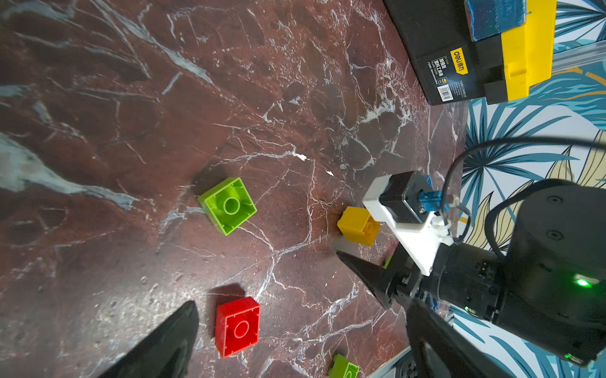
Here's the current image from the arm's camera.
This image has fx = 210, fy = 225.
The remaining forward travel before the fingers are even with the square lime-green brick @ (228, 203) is 8.7 centimeters.
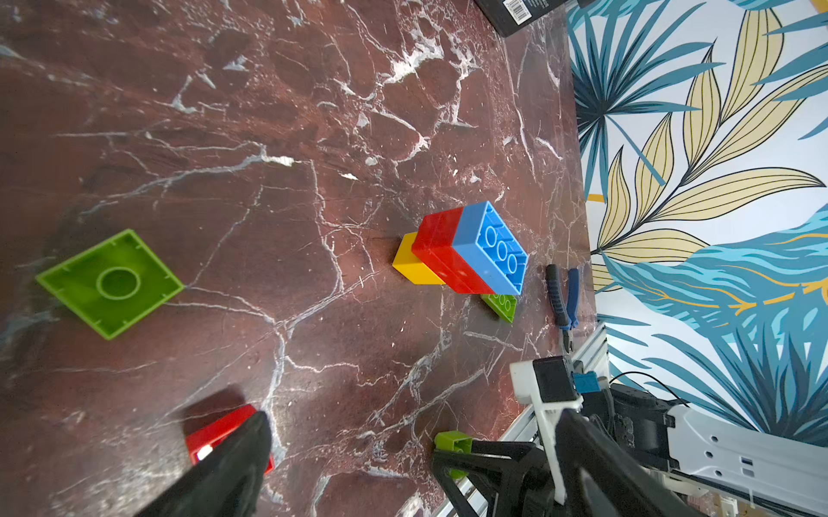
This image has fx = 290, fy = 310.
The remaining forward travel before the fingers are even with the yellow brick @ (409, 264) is 15.1 centimeters.
